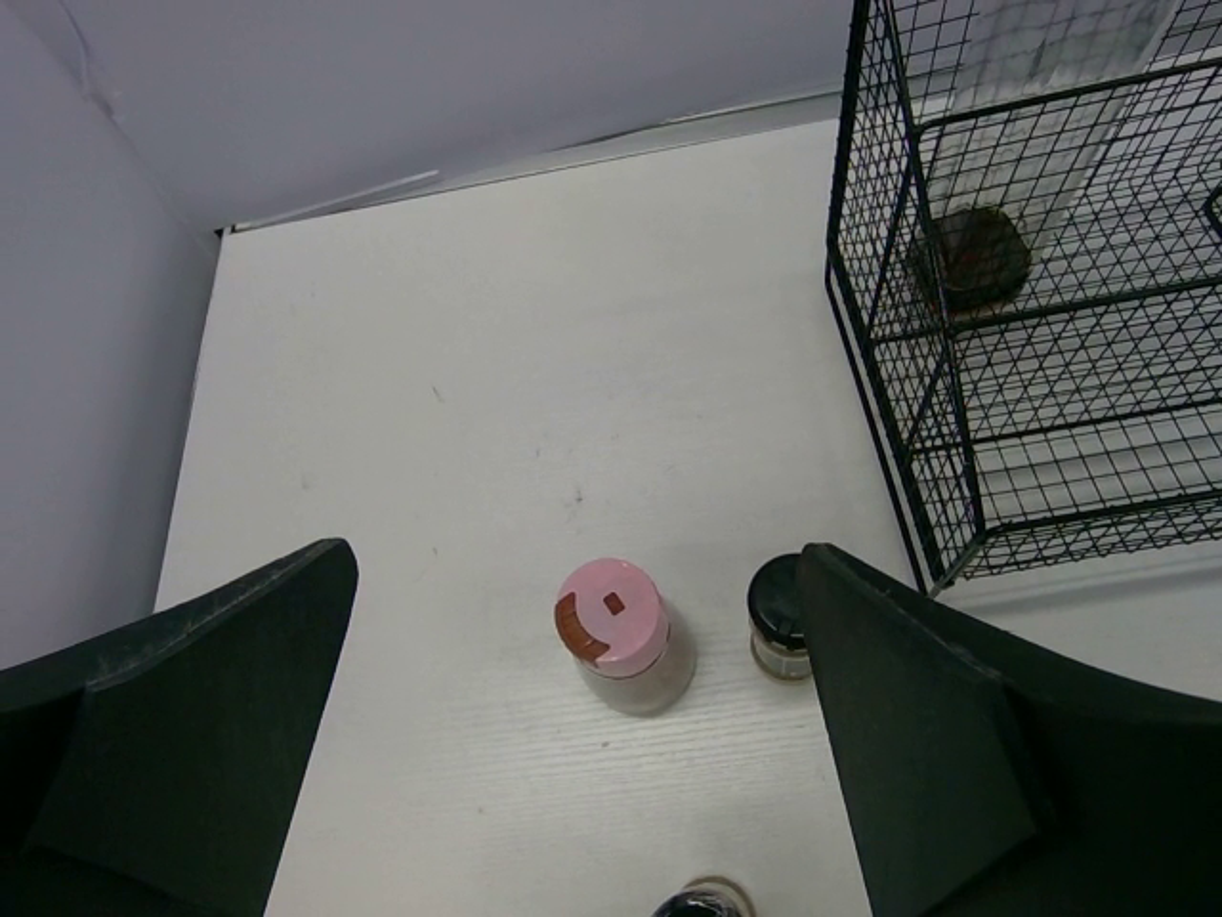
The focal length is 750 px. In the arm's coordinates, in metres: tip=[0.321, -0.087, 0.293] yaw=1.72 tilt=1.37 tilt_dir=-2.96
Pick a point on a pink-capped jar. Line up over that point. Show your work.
Pink-capped jar: pixel (615, 631)
Where the gripper would land: (678, 746)
Error right in the picture ≈ -0.017 m
Error up in the picture ≈ 0.032 m
Picture right, in the arm's axes = (cos(yaw), sin(yaw)) = (cos(1.72), sin(1.72)) = (-0.149, 0.989)
Picture up, in the arm's axes = (-sin(yaw), cos(yaw)) = (-0.989, -0.149)
Move = error right × picture right + error up × picture up = -0.017 × (-0.149, 0.989) + 0.032 × (-0.989, -0.149) = (-0.029, -0.022) m
New position = tip + move = (0.321, -0.087) + (-0.029, -0.022) = (0.292, -0.109) m
Length of the move = √((-0.029)² + (-0.022)²) = 0.036 m
Lined up already (within 0.02 m)? 0.036 ≥ 0.02, so no
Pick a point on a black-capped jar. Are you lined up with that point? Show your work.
Black-capped jar: pixel (778, 616)
Where the gripper would land: (678, 746)
Error right in the picture ≈ 0.051 m
Error up in the picture ≈ 0.036 m
Picture right, in the arm's axes = (cos(yaw), sin(yaw)) = (cos(1.72), sin(1.72)) = (-0.149, 0.989)
Picture up, in the arm's axes = (-sin(yaw), cos(yaw)) = (-0.989, -0.149)
Move = error right × picture right + error up × picture up = 0.051 × (-0.149, 0.989) + 0.036 × (-0.989, -0.149) = (-0.043, 0.045) m
New position = tip + move = (0.321, -0.087) + (-0.043, 0.045) = (0.278, -0.042) m
Length of the move = √((-0.043)² + 0.045²) = 0.062 m
Lined up (within 0.02 m)? 0.062 ≥ 0.02, so no
